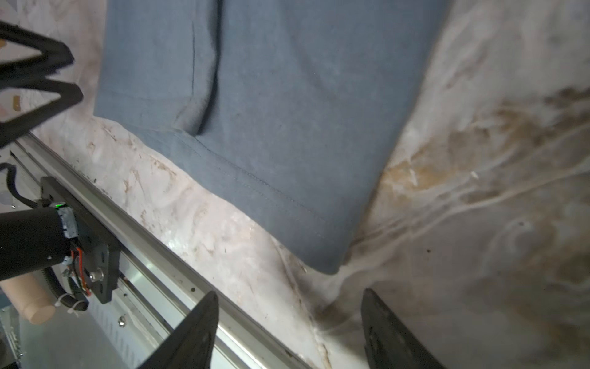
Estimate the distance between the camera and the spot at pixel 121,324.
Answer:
Approximately 210 mm
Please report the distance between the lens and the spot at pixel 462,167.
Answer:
Approximately 76 mm
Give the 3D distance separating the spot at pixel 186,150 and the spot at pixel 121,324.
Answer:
Approximately 196 mm
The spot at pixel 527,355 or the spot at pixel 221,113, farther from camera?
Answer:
The spot at pixel 221,113
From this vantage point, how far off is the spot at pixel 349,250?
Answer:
Approximately 98 mm
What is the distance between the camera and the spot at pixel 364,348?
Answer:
Approximately 98 mm
